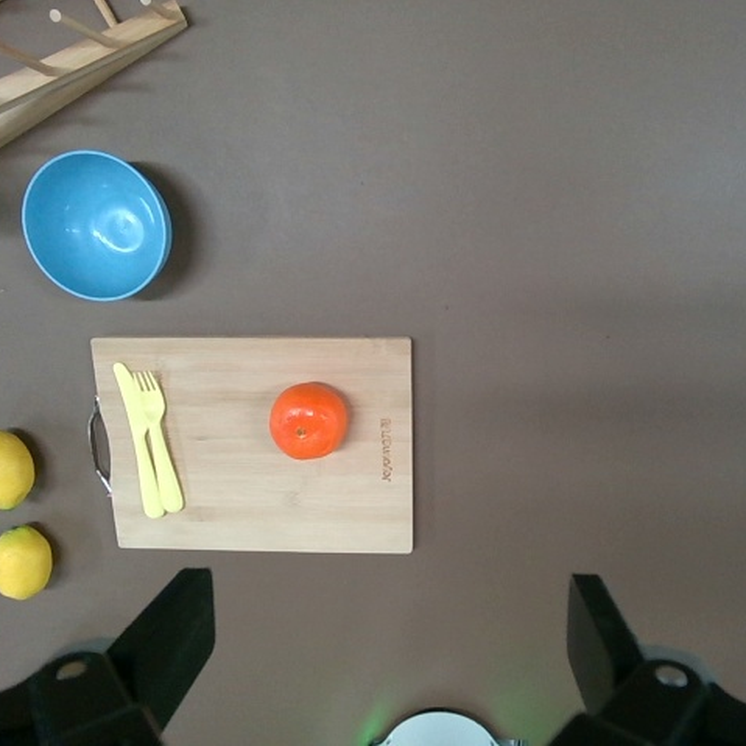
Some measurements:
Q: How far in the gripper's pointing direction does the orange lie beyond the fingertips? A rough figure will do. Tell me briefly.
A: Around 41 cm to go.
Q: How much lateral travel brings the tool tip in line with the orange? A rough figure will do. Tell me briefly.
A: Looks like 11 cm to the left.
